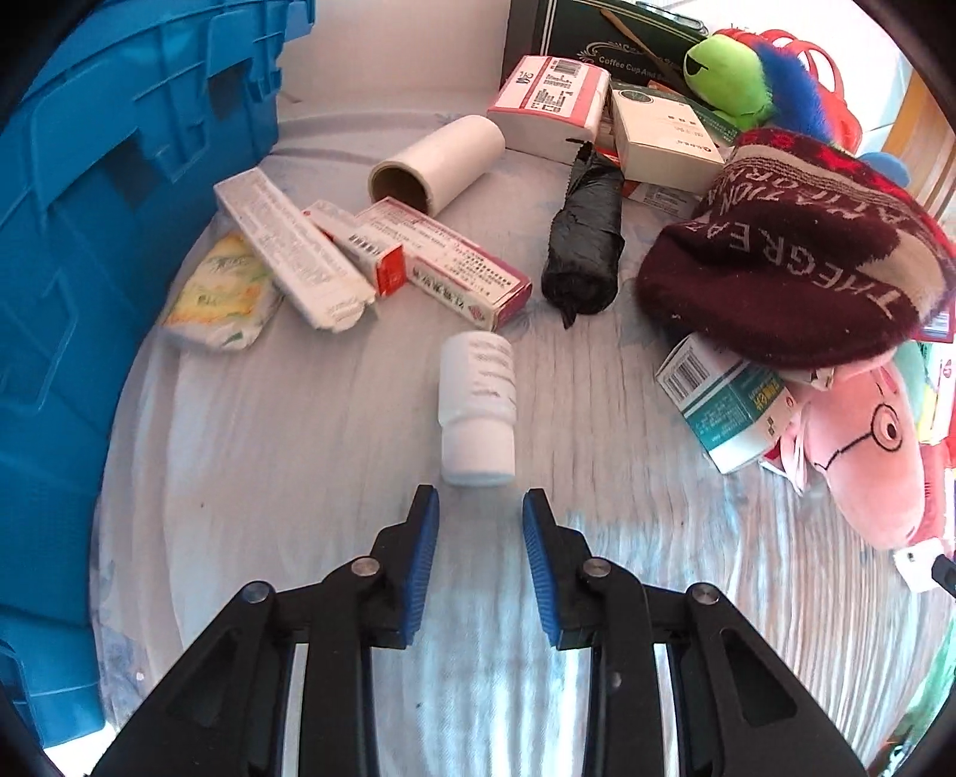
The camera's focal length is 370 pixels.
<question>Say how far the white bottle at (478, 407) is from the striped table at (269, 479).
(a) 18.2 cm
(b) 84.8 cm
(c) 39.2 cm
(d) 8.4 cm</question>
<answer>d</answer>
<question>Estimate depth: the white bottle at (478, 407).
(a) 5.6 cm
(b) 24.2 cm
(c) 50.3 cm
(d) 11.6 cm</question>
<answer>d</answer>
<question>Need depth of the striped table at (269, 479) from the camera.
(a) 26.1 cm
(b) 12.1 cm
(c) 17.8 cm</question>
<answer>b</answer>
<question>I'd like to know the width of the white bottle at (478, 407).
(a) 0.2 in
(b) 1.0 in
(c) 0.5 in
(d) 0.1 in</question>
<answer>b</answer>
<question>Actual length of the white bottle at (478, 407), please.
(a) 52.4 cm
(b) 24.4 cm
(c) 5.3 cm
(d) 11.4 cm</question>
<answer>c</answer>
